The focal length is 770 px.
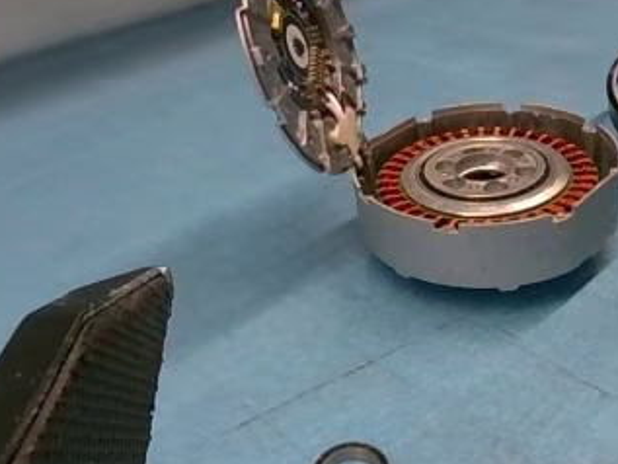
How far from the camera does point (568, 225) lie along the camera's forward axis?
239 millimetres

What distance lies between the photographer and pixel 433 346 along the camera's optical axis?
0.242 meters

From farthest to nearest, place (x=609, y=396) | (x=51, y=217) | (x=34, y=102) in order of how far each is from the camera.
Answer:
1. (x=34, y=102)
2. (x=51, y=217)
3. (x=609, y=396)

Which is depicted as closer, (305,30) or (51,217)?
(305,30)

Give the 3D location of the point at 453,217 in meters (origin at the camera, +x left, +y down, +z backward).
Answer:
(-0.048, -0.004, -0.256)

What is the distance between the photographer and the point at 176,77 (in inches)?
18.91

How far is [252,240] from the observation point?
1.019 ft

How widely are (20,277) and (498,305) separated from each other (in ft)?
0.592

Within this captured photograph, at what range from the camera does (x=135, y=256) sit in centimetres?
31.0

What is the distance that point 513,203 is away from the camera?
255 mm

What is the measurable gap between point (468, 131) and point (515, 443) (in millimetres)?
141

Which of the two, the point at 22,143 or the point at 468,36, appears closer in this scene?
the point at 22,143

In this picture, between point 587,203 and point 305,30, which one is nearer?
point 587,203

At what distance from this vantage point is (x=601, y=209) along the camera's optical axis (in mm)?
247

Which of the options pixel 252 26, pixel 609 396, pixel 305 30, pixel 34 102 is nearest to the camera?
pixel 609 396

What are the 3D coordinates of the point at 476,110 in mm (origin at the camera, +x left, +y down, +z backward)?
(-67, -48, -306)

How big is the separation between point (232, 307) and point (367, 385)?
6.3 centimetres

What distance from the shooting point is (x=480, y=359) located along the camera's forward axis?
0.234 m

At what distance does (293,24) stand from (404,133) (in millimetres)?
66

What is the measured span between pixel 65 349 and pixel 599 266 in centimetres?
21.7

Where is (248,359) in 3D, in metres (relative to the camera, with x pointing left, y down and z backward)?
(0.019, 0.040, -0.249)

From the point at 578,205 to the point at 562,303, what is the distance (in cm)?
3.2

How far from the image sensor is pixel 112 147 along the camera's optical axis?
40.3 centimetres
